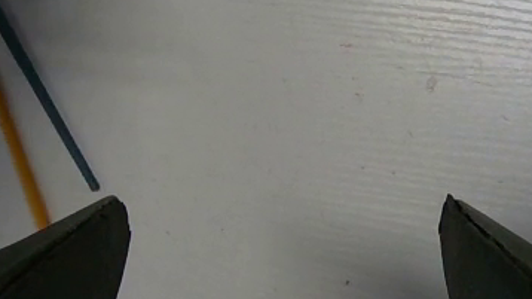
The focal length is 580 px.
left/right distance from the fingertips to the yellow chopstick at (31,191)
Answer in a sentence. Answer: Lining my fingers up with the yellow chopstick at (31,191) takes a sideways move of 6.1 in to the left.
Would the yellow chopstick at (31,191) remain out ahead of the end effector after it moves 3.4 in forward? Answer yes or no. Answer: yes
